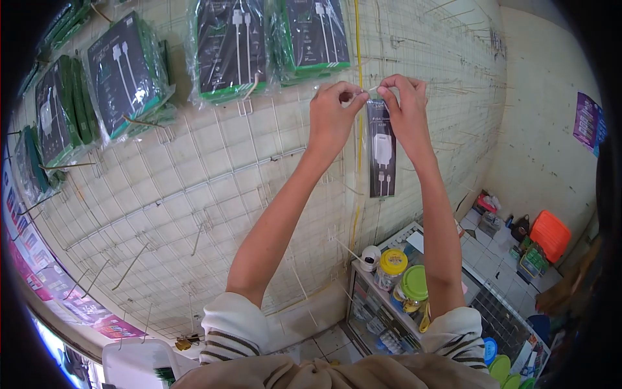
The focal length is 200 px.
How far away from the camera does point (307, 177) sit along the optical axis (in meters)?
0.233

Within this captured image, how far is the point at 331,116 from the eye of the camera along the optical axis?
0.230 m

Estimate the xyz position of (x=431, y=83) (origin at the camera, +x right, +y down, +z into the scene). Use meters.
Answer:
(0.470, -0.399, 0.577)

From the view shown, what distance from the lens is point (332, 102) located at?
232 millimetres

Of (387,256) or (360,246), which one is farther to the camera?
(360,246)

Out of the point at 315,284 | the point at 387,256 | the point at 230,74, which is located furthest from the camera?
the point at 315,284

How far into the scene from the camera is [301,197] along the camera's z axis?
0.240m

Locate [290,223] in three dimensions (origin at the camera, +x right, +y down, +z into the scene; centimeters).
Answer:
(-2.3, 4.5, 24.8)

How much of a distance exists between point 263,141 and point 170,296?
0.604m

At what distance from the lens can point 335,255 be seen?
819 mm

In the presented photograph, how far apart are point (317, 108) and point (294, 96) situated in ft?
0.694

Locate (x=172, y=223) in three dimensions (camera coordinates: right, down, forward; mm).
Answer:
(-331, 87, 396)

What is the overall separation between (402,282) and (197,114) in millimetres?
719

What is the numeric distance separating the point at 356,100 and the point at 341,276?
2.803 ft

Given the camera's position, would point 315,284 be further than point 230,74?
Yes

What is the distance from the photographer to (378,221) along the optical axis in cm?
84.6

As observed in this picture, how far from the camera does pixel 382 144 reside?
288 mm

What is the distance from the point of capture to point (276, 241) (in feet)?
0.802

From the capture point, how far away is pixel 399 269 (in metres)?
0.583

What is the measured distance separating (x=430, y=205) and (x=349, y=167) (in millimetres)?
352

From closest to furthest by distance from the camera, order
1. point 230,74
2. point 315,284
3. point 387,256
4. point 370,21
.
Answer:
point 230,74
point 370,21
point 387,256
point 315,284

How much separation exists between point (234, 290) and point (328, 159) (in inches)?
8.35
